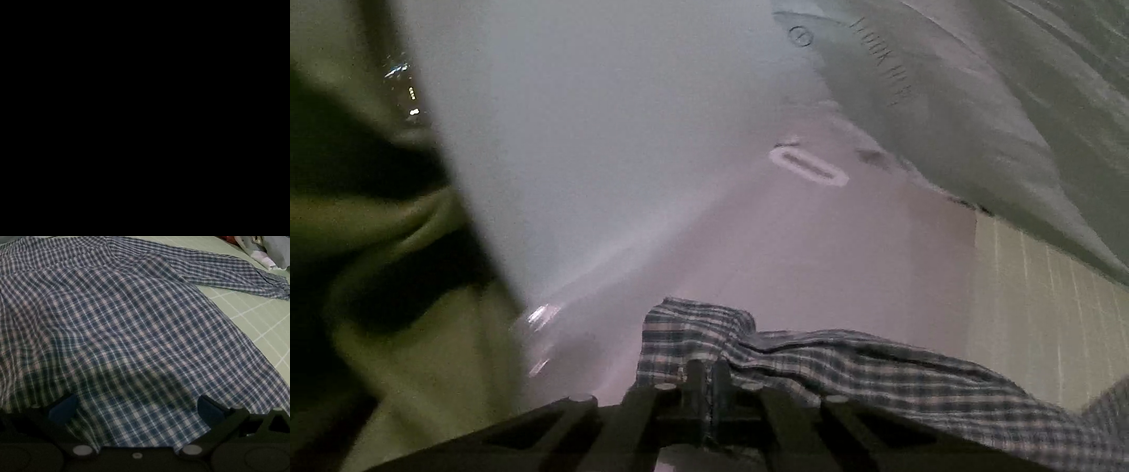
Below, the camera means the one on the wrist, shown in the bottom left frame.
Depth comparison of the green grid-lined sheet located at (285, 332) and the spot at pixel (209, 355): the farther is the green grid-lined sheet located at (285, 332).
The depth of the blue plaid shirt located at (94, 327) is 0.18 m.
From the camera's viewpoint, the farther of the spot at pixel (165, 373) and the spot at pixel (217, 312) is the spot at pixel (217, 312).
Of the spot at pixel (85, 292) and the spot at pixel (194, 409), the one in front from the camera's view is the spot at pixel (194, 409).
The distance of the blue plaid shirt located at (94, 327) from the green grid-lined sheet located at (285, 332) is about 0.29 m.
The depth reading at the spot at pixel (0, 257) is 0.25 m.
